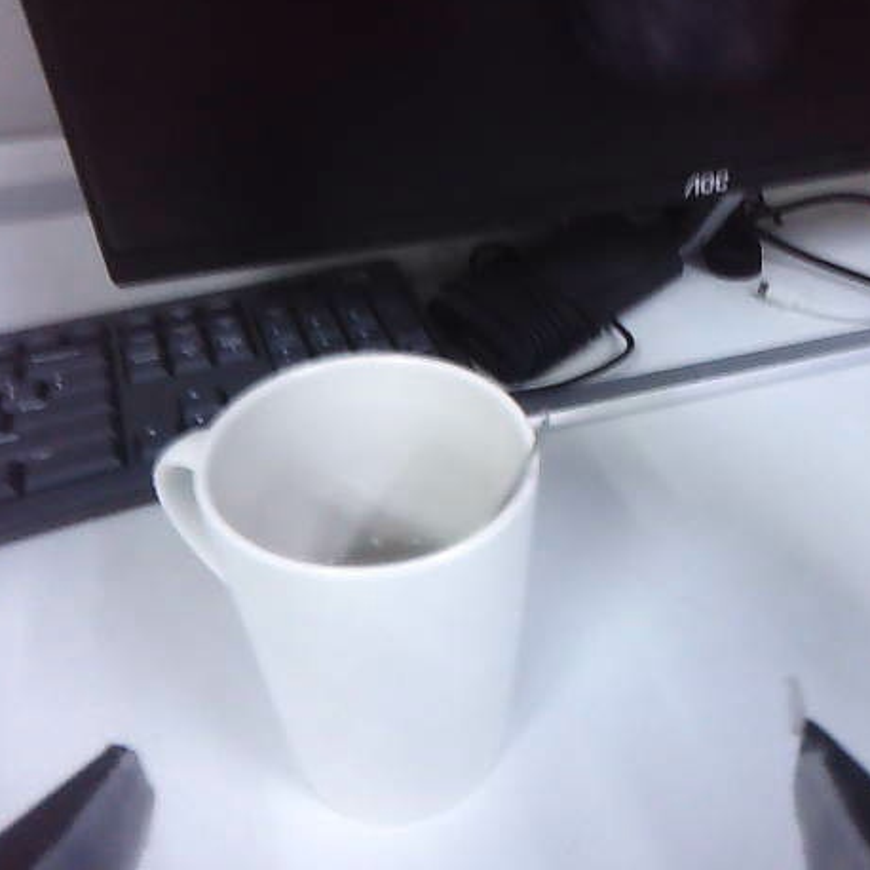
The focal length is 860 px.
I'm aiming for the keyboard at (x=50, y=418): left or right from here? Left
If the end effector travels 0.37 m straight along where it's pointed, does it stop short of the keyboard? No
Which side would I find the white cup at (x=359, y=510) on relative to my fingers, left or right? Left
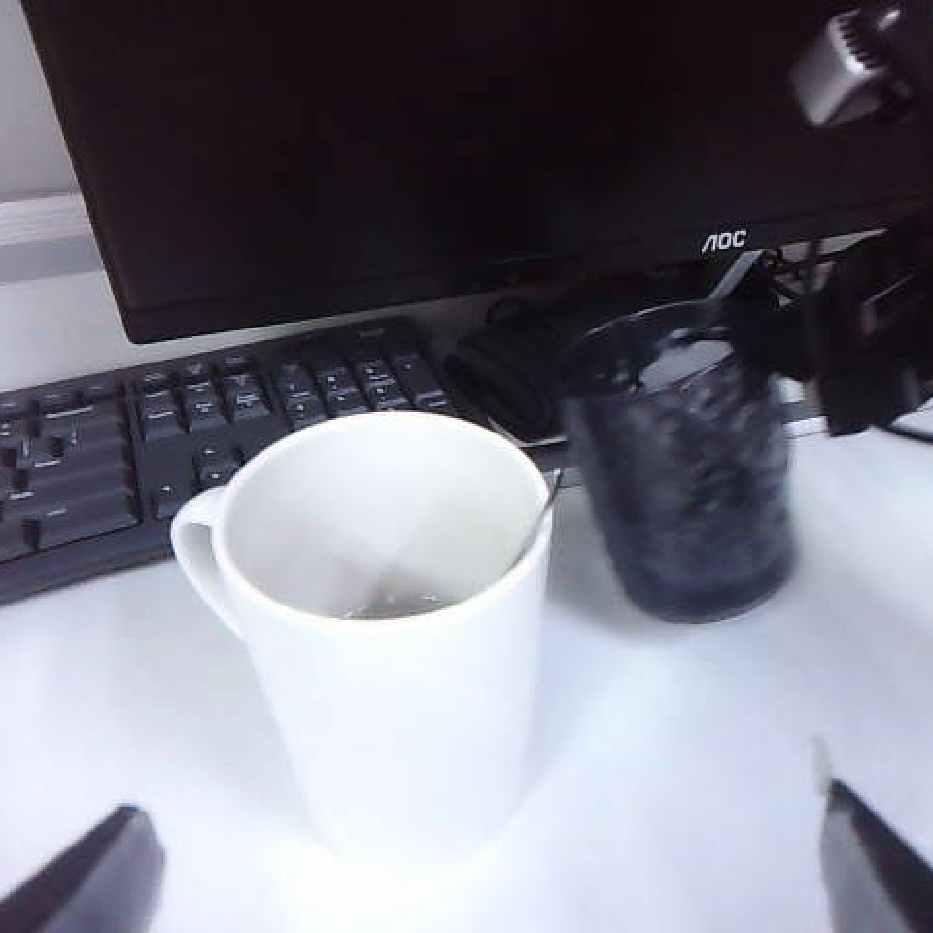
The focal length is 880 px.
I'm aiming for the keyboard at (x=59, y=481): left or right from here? Left
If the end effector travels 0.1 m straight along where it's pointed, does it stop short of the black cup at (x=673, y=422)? Yes
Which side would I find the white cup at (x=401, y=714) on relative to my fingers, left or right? Left
